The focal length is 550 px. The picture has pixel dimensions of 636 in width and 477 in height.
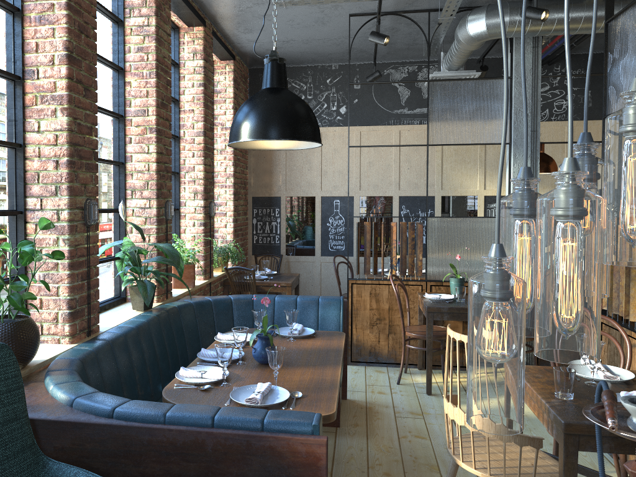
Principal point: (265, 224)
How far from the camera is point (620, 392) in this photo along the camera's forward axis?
2257 millimetres

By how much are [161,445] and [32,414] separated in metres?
0.50

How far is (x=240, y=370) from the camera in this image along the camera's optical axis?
2888 mm

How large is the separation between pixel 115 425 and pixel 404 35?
514 cm

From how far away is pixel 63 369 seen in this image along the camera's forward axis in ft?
7.79

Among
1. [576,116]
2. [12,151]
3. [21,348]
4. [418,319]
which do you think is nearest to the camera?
[21,348]

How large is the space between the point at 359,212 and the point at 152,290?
3.92m

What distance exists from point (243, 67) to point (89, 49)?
404 centimetres

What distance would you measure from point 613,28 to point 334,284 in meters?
4.32

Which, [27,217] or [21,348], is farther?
[27,217]

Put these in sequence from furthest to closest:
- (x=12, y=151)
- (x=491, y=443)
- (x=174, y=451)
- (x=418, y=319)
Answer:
(x=418, y=319) → (x=12, y=151) → (x=491, y=443) → (x=174, y=451)

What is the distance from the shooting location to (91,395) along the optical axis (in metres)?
2.04

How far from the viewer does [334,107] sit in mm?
6940

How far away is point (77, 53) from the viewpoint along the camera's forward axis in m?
2.84

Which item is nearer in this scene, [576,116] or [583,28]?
[583,28]

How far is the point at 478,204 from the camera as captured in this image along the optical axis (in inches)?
262

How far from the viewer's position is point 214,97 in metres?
6.36

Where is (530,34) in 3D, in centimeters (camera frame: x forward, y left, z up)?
(438, -211, 152)

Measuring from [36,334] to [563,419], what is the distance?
2160mm

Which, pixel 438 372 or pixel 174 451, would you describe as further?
pixel 438 372

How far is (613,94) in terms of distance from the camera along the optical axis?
3.36 meters

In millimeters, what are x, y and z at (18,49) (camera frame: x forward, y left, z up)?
(2781, 1261, 889)

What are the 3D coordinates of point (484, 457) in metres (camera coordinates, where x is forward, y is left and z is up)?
(2.36, -0.95, -1.01)
